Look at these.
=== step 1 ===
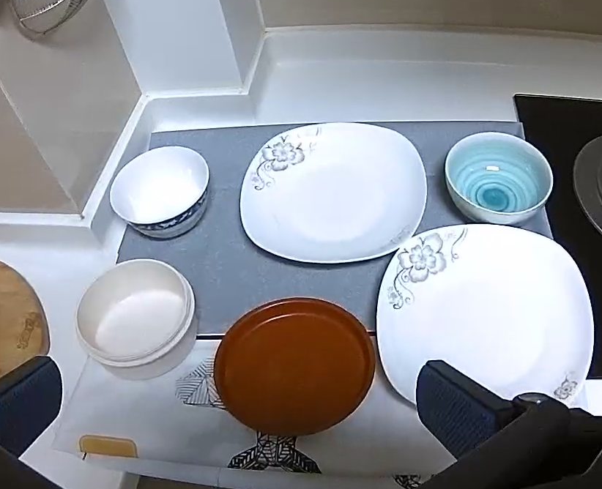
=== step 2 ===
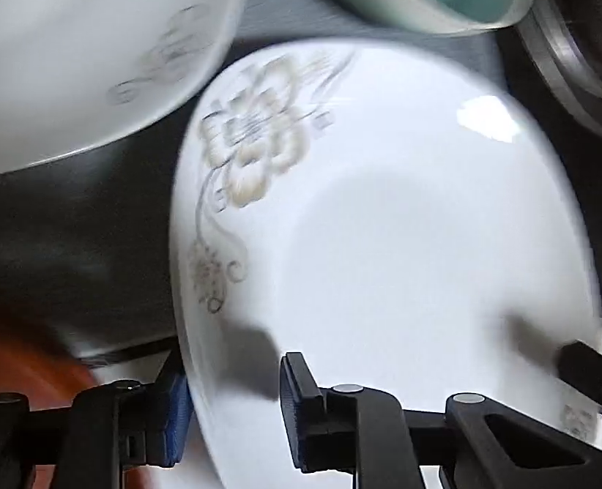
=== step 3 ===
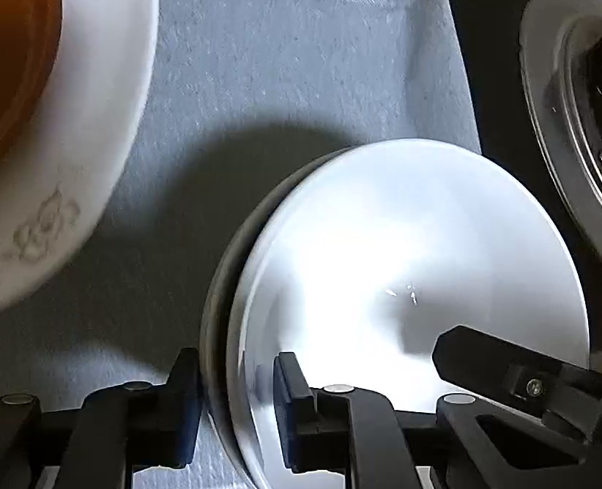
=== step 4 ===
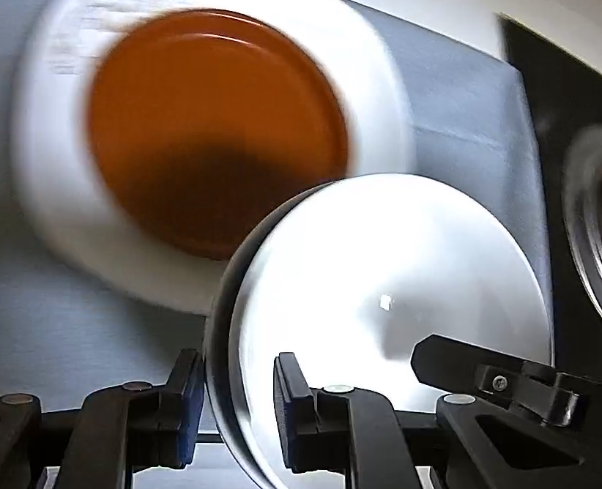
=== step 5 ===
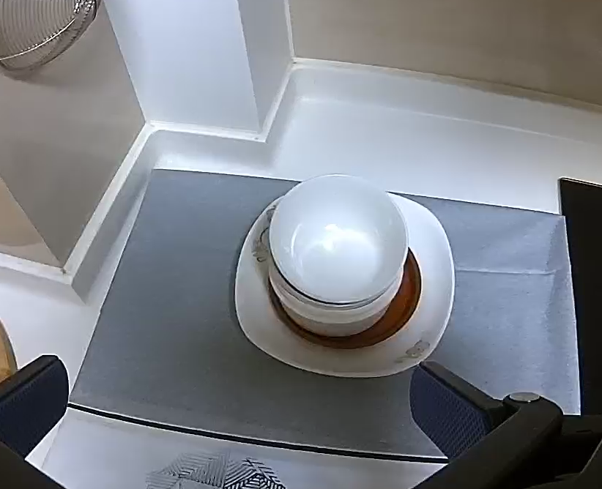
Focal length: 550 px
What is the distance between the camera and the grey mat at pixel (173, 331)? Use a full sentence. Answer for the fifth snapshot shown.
The camera sees the grey mat at pixel (173, 331) at a depth of 52.8 cm.
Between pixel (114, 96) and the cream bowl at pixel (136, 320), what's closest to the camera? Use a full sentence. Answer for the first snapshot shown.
Between pixel (114, 96) and the cream bowl at pixel (136, 320), the one that comes first in depth is the cream bowl at pixel (136, 320).
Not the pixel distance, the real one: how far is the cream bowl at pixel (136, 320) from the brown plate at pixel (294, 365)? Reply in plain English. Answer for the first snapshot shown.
Straight-line distance, the cream bowl at pixel (136, 320) to the brown plate at pixel (294, 365): 17.0 cm.
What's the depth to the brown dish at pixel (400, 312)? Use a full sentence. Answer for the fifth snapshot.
Looking through the camera, the brown dish at pixel (400, 312) is about 49.3 cm away.
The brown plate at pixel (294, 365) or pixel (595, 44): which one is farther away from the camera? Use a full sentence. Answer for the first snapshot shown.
From the camera's viewpoint, the farther of the brown plate at pixel (294, 365) and pixel (595, 44) is pixel (595, 44).
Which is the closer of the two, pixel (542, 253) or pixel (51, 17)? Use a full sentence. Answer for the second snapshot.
Depth-wise, of pixel (542, 253) and pixel (51, 17), the nearer is pixel (51, 17).
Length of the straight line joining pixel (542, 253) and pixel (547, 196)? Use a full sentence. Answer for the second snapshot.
The straight-line distance between pixel (542, 253) and pixel (547, 196) is 2.6 cm.
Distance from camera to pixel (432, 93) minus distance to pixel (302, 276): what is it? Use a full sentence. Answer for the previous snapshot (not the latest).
Taking pixel (302, 276) as the reference, pixel (432, 93) is farther away by 20.8 cm.
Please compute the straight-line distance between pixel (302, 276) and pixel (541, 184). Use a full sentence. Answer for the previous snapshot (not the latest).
A string stretched from pixel (302, 276) to pixel (541, 184) would measure 31.2 cm.
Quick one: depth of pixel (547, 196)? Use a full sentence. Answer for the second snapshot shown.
The z-distance from the camera to pixel (547, 196) is 22.9 cm.
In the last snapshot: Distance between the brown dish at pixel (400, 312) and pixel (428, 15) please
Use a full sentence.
The distance separating the brown dish at pixel (400, 312) and pixel (428, 15) is roughly 34.6 cm.
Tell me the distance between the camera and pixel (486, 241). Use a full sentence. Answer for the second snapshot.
From the lens, pixel (486, 241) is about 22.8 cm away.
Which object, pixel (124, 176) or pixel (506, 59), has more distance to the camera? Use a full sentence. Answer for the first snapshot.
Of the pair pixel (124, 176) and pixel (506, 59), the one farther out is pixel (506, 59).
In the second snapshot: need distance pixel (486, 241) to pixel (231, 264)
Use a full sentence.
Pixel (486, 241) and pixel (231, 264) sit about 12.4 cm from each other.
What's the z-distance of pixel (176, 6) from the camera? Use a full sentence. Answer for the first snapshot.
Pixel (176, 6) has a depth from the camera of 59.4 cm.
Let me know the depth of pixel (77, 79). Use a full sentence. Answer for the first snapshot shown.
In camera coordinates, pixel (77, 79) has a depth of 54.7 cm.
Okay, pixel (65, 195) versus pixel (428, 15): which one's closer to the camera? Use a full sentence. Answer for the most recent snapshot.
Between pixel (65, 195) and pixel (428, 15), the one that comes first in depth is pixel (65, 195).
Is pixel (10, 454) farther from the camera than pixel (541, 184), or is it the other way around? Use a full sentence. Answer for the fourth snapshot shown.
Of pixel (10, 454) and pixel (541, 184), the one farther from the camera is pixel (541, 184).
